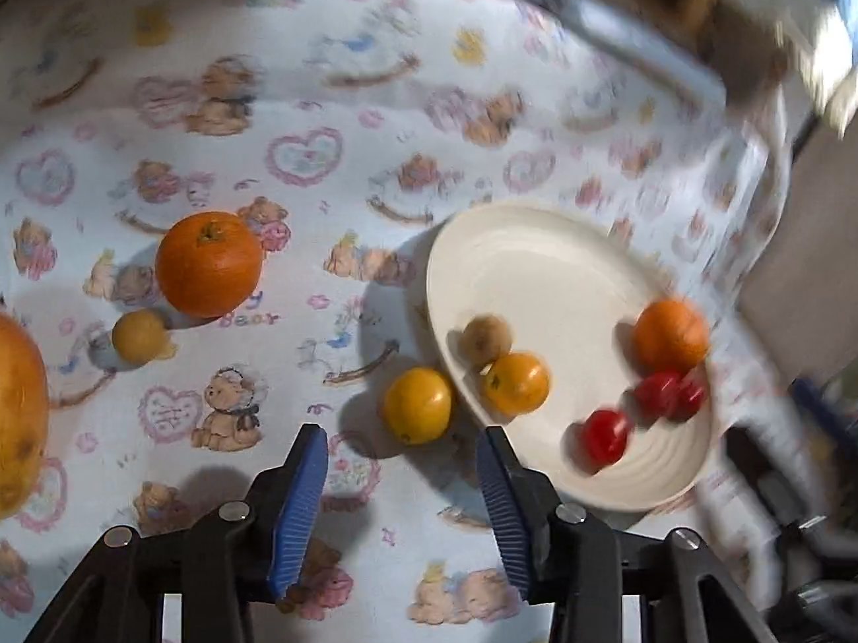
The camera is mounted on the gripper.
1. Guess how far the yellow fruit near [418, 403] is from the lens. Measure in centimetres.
14.9cm
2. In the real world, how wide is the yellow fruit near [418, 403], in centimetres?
2.9cm
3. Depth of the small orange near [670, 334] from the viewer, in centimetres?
19.5cm
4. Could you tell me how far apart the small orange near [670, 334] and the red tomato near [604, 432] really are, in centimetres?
8.2cm
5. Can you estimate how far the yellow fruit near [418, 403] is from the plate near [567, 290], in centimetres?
14.0cm
